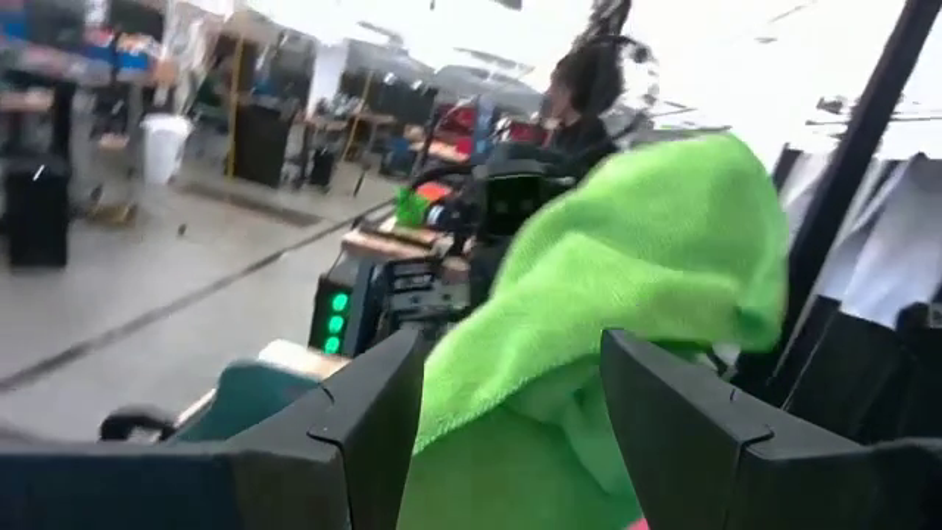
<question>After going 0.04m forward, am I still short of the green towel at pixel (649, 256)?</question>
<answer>Yes.</answer>
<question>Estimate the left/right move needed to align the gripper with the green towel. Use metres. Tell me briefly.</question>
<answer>Just about 0.065m right.</answer>
